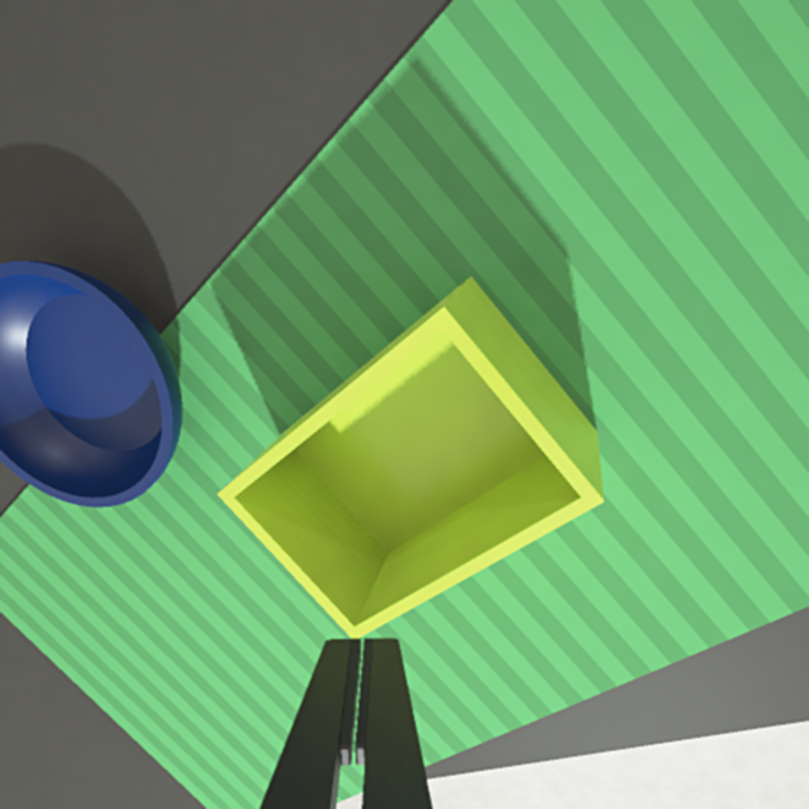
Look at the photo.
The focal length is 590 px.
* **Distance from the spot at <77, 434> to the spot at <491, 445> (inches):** 7.3
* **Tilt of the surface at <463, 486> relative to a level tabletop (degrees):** 0
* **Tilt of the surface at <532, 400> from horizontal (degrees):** 89
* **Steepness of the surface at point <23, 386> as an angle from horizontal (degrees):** 46
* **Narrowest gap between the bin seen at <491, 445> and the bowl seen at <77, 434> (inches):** 1.2
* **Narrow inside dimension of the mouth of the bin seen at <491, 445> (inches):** 2.5
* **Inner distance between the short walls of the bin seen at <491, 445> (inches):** 3.8
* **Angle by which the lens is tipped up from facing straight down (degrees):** 26
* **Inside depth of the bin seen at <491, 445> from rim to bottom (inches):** 1.8
